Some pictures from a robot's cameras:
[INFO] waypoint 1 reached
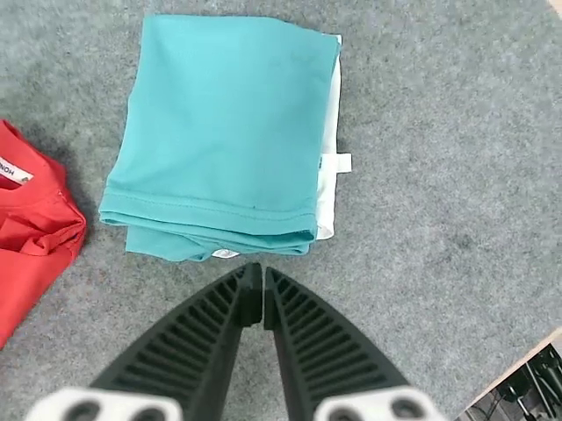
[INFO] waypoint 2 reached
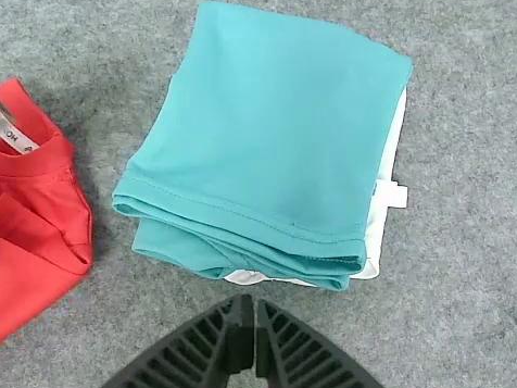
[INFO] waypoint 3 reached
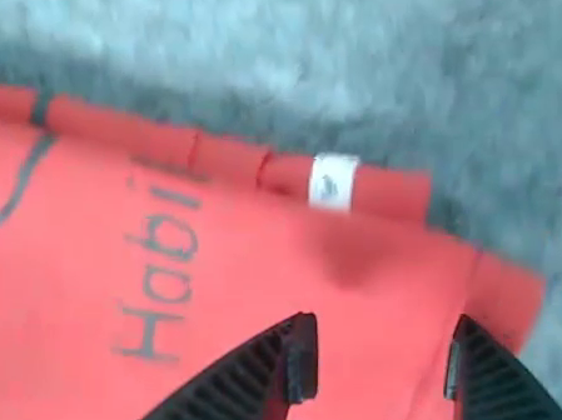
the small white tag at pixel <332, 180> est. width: 1.0 cm
